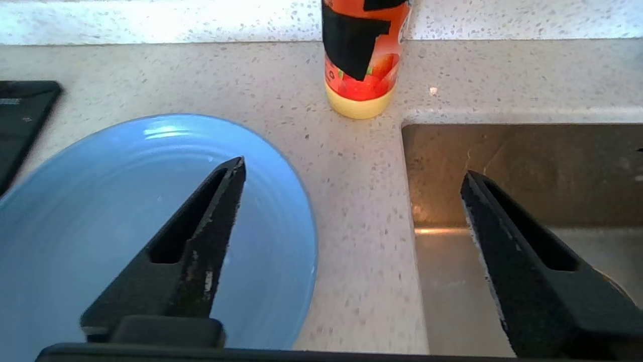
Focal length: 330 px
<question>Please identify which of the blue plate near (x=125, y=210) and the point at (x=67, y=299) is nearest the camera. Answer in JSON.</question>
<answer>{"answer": "point at (x=67, y=299)"}</answer>
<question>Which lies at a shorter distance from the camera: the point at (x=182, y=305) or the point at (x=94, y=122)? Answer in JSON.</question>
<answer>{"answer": "point at (x=182, y=305)"}</answer>
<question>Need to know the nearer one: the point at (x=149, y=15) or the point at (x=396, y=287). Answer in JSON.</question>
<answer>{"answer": "point at (x=396, y=287)"}</answer>
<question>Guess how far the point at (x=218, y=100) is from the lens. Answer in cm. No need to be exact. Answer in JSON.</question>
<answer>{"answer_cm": 28}</answer>
